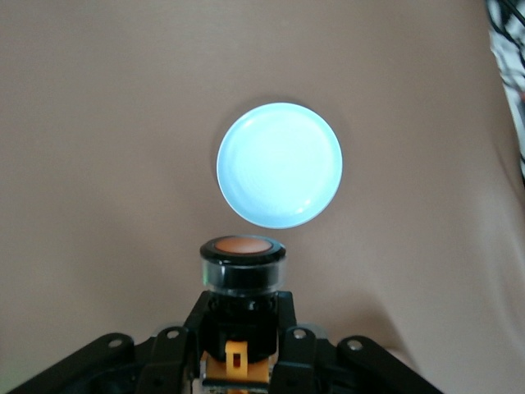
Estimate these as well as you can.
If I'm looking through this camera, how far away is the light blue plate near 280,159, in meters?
0.475 m
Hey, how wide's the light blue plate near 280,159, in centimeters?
18.4 cm
